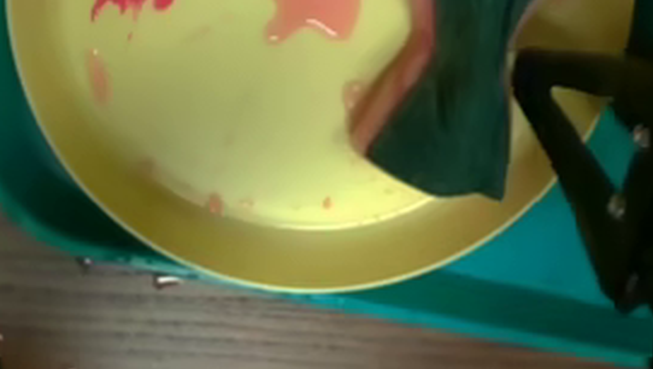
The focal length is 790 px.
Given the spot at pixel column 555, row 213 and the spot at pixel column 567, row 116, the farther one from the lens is the spot at pixel column 555, row 213.
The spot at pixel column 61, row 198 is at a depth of 0.256 m.
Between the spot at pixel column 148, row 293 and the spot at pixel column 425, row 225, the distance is 0.100 m.
